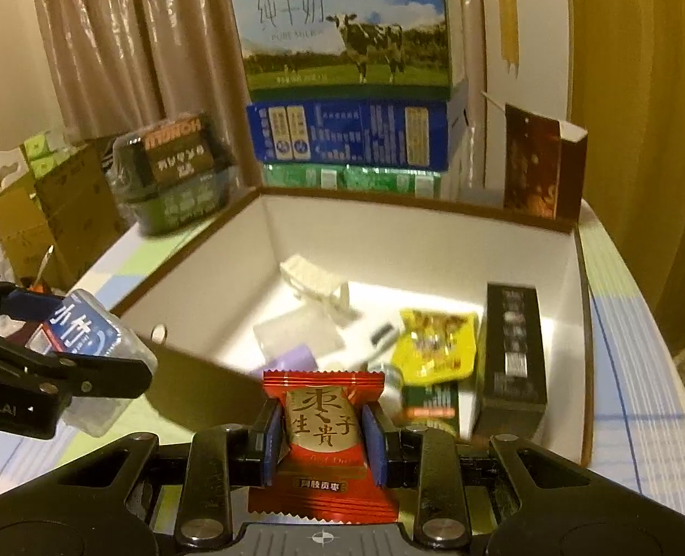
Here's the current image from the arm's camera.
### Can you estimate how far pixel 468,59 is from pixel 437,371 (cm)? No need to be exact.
Best guess: 124 cm.

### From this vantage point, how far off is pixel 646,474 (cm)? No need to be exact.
23 cm or so.

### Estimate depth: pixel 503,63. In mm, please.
Roughly 956 mm.

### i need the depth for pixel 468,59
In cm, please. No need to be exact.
It's about 120 cm away.

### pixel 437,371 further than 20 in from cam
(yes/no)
no

